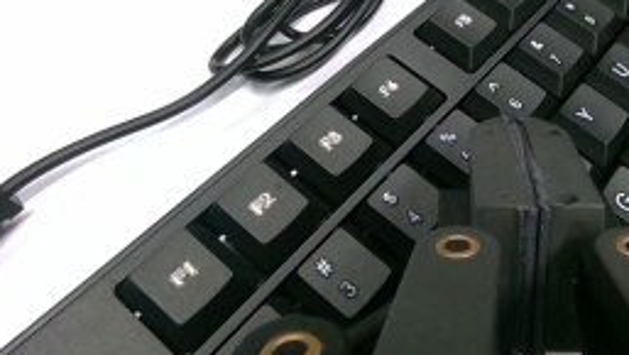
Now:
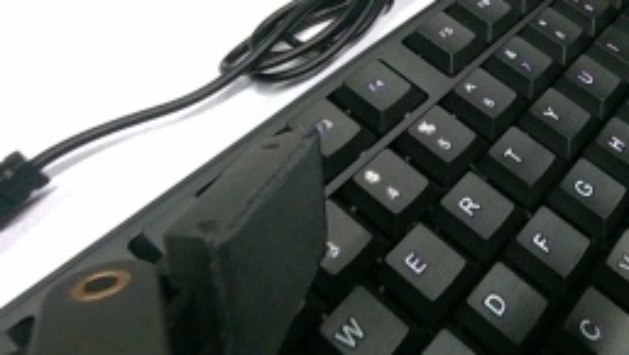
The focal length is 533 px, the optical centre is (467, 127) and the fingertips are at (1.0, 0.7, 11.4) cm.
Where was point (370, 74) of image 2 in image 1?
[381, 75]
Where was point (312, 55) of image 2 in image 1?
[313, 47]
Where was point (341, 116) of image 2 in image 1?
[349, 126]
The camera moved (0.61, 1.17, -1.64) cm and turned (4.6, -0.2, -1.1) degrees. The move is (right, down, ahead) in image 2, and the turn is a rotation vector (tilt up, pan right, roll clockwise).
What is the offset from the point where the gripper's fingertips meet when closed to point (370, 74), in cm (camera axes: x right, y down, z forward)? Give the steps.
Match in image 1: (381, 75)
Lens distortion: small
Corrected for the turn = (381, 75) rotated by (-4.6, 0.2, 1.1) degrees = (384, 116)
Shift in y = 116 - 74 = 42 px
Pixels from centre = 116 - 127 = -11 px
Depth = (focal length * move down - pixels from centre * move ahead) / shift = (533 * 1.17 - (-11) * (-1.64)) / 42 = (623.61 - 18.04) / 42 = 605.57 / 42 = 14.4 cm
Right of the camera = (x - centre x) * depth / focal length = (370 - 467) * 14.4 / 533 = -2.6 cm
Down from the camera = (y - centre y) * depth / focal length = (74 - 127) * 14.4 / 533 = -1.4 cm
From the fingertips = (right, down, depth) - fingertips = (-2.6, -1.4, 14.4) - (1.0, 0.7, 11.4) = (-3.6, -2.1, 3.0) cm
Would closing now pinch that exact spot? no
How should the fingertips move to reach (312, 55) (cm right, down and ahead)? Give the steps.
Match in image 1: (313, 47)
Lens distortion: small
Corrected for the turn = (313, 47) rotated by (-4.6, 0.2, 1.1) degrees = (318, 87)
Shift in y = 87 - 55 = 32 px
Pixels from centre = 87 - 127 = -40 px
Depth = (focal length * move down - pixels from centre * move ahead) / shift = (533 * 1.17 - (-40) * (-1.64)) / 32 = (623.61 - 65.6) / 32 = 558.01 / 32 = 17.4 cm
Right of the camera = (x - centre x) * depth / focal length = (312 - 467) * 17.4 / 533 = -5.1 cm
Down from the camera = (y - centre y) * depth / focal length = (55 - 127) * 17.4 / 533 = -2.4 cm
From the fingertips = (right, down, depth) - fingertips = (-5.1, -2.4, 17.4) - (1.0, 0.7, 11.4) = (-6.1, -3.1, 6.0) cm
Would closing now pinch that exact spot? no
